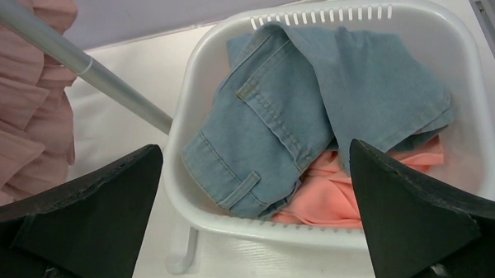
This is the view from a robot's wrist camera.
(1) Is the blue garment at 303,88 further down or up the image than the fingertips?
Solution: up
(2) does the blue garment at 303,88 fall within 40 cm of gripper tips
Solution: yes
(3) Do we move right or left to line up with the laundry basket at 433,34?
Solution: right
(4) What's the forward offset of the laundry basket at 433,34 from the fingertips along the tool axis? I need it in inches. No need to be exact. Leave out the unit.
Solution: 9
